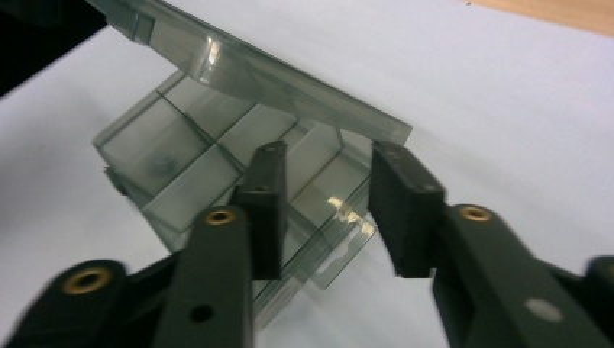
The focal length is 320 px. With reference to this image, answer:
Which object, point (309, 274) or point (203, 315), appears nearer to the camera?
point (203, 315)

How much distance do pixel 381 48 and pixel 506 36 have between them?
9.6 centimetres

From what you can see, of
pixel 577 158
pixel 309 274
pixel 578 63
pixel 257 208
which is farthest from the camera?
pixel 578 63

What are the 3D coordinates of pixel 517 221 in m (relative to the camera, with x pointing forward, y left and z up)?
(0.177, -0.120, -0.026)

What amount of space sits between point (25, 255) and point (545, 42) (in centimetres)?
44.8

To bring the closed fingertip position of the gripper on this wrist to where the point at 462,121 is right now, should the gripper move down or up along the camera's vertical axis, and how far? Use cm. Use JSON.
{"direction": "up", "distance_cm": 4.6}

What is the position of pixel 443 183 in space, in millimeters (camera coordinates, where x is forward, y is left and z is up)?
(201, -88, -5)

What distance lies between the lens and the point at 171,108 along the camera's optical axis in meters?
0.27

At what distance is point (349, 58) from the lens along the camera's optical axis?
28.0 centimetres

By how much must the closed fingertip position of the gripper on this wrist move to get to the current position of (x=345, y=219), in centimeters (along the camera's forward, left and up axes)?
(5.3, -1.2, -1.5)

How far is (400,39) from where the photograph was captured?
0.903 ft

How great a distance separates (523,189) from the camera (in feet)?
0.60

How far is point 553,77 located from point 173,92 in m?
0.29

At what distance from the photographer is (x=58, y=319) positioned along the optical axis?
0.05 m

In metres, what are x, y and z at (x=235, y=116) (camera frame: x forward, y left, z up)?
(0.269, 0.060, 0.050)

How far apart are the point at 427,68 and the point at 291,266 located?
0.626 ft

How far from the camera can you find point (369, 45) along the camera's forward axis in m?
0.28

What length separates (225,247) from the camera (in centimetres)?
6.6

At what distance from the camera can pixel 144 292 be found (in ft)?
0.22

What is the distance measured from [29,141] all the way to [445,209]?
0.44 metres

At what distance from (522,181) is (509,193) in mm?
11

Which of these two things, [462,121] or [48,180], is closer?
[462,121]

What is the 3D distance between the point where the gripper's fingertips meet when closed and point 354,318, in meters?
0.10

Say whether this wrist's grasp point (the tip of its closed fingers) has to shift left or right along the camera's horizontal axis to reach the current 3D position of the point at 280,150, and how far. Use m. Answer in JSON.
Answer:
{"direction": "left", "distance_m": 0.018}

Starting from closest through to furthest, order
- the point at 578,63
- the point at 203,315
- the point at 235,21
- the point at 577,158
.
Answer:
the point at 203,315
the point at 577,158
the point at 578,63
the point at 235,21

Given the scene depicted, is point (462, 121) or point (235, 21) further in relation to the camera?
point (235, 21)

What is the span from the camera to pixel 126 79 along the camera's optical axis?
1.194 ft
